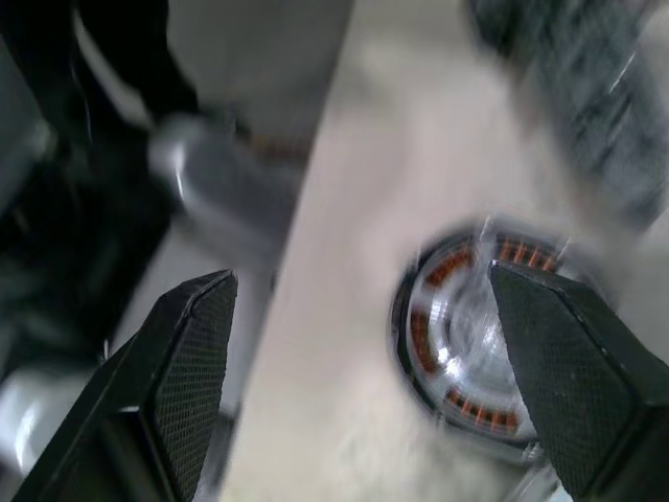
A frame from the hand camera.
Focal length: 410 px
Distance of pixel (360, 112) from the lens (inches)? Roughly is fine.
Somewhere near 8 in.
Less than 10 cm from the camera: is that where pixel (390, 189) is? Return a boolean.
False
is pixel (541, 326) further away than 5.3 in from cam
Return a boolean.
False
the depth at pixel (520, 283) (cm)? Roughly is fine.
It's roughly 9 cm from the lens.
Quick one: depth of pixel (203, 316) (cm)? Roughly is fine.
Estimated at 8 cm.
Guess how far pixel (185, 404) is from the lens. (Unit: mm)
Approximately 69 mm.
